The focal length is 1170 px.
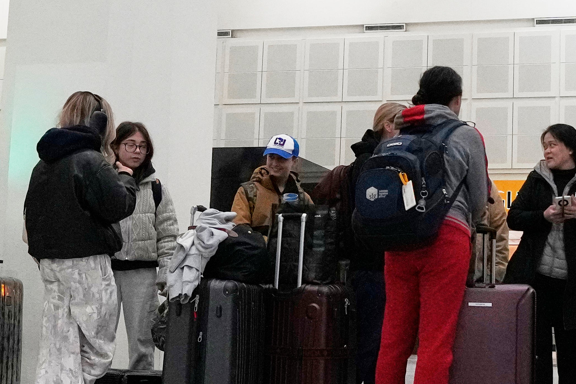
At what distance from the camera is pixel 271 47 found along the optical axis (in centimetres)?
1522

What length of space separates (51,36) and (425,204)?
107 inches

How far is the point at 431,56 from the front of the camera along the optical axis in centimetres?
1470

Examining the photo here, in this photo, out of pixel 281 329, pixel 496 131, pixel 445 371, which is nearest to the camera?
pixel 445 371

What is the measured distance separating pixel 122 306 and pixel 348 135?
29.4 ft

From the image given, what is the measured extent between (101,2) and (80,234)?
1818 mm

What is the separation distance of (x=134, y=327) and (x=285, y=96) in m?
9.48

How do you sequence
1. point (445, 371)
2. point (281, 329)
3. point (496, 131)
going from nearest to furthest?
1. point (445, 371)
2. point (281, 329)
3. point (496, 131)

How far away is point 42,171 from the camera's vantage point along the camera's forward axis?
504 cm

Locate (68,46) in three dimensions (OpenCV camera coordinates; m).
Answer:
(-1.19, -0.79, 6.32)

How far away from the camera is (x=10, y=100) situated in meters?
6.39

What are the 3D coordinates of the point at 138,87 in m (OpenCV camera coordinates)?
(-0.82, -0.57, 6.39)

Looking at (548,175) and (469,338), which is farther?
(548,175)

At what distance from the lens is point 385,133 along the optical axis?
592 centimetres

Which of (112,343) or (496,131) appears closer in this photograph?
(112,343)

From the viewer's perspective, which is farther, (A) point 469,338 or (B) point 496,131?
(B) point 496,131

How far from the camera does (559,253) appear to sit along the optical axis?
5.85 m

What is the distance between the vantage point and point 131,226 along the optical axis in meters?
5.76

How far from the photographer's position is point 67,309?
196 inches

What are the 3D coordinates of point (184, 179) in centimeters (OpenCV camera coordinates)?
(-60, -8, 685)

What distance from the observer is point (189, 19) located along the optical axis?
22.3 ft

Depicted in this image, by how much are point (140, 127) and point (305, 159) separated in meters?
8.59

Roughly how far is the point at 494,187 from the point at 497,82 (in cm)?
862
